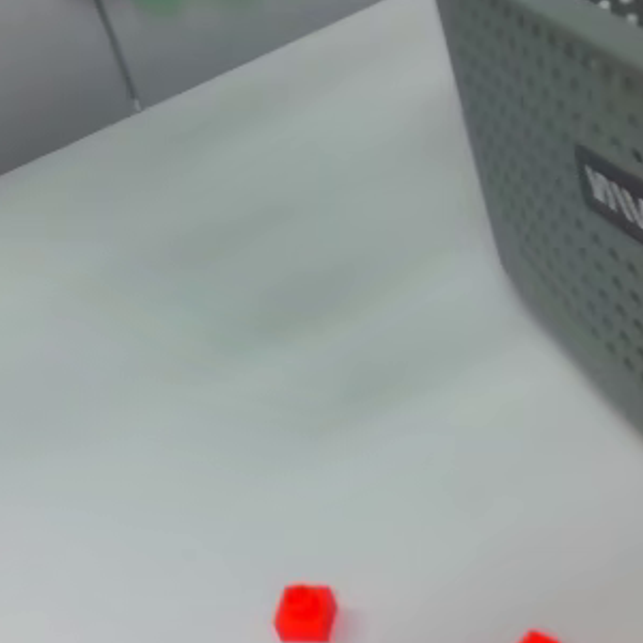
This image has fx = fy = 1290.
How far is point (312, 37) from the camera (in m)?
0.771
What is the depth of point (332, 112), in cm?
68.5
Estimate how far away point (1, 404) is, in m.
0.567
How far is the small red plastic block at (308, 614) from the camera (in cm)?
40.0
